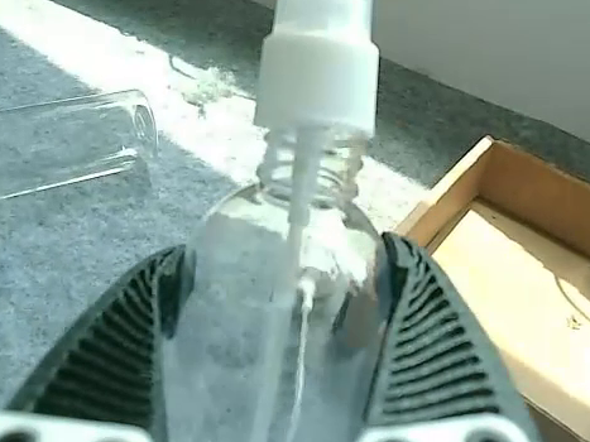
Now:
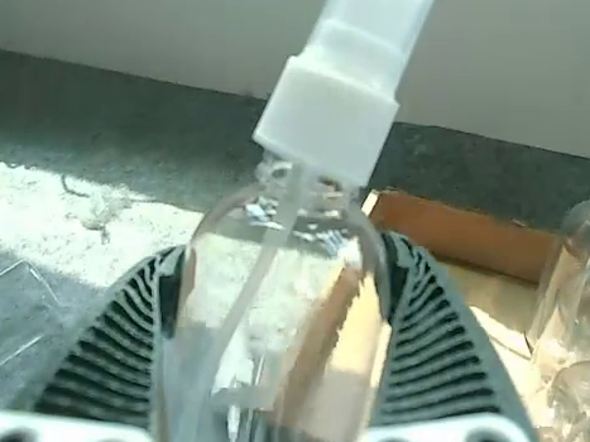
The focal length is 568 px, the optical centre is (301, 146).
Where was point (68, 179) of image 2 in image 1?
[176, 60]
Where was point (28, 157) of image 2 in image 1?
[142, 32]
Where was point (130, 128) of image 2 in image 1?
[241, 38]
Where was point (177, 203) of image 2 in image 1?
hidden
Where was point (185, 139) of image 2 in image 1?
hidden
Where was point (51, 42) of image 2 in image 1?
out of view
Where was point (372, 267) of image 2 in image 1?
moved
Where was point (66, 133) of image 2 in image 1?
[180, 24]
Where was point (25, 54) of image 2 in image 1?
out of view
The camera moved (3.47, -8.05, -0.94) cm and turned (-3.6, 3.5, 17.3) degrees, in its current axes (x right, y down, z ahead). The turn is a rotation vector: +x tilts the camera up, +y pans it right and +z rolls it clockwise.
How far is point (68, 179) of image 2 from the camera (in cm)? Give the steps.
In image 1: (176, 60)
Lens distortion: small
Without the rotation = (176, 60) rotated by (3.6, -3.5, -17.3) degrees = (112, 70)
Parallax in y = 70 - 179 = -109 px
Pixels from centre = 70 - 146 = -76 px
Depth = (focal length · move down - pixels from centre · move ahead) / parallax = (568 · (-8.05) - (-76) · (-0.94)) / (-109) = (-4572.4 - 71.44) / (-109) = -4643.84 / (-109) = 42.6 cm
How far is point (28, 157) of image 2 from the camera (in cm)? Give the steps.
In image 1: (142, 32)
Lens distortion: small
Without the rotation = (142, 32) rotated by (3.6, -3.5, -17.3) degrees = (69, 52)
Parallax in y = 52 - 157 = -105 px
Pixels from centre = 52 - 146 = -94 px
Depth = (focal length · move down - pixels from centre · move ahead) / parallax = (568 · (-8.05) - (-94) · (-0.94)) / (-105) = (-4572.4 - 88.36) / (-105) = -4660.76 / (-105) = 44.4 cm
